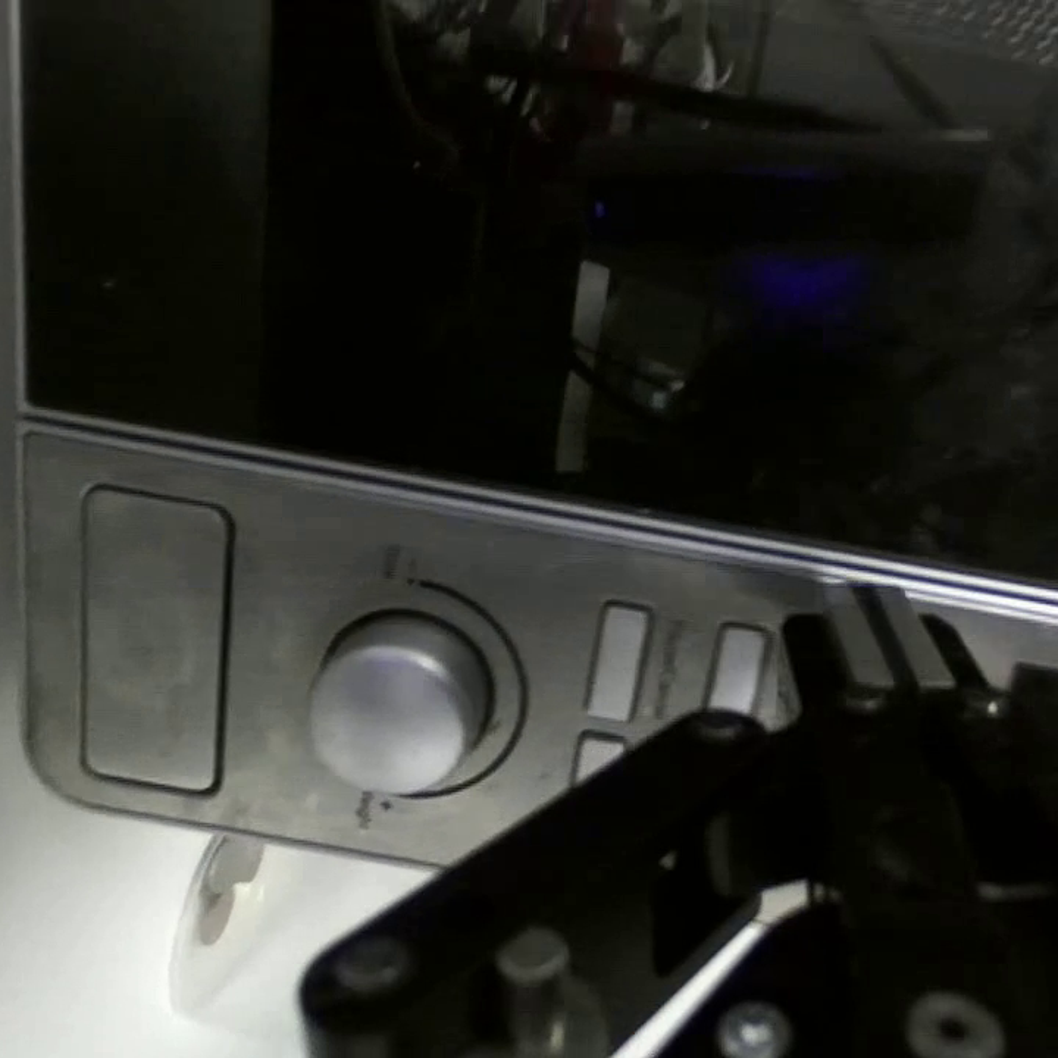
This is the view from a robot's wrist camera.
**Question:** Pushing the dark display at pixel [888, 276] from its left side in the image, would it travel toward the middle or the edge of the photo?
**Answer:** the edge

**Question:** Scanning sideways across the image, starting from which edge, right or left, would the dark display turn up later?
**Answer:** left

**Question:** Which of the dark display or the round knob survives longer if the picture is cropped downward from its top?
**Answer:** the round knob

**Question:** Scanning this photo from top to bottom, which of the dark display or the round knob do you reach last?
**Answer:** the round knob

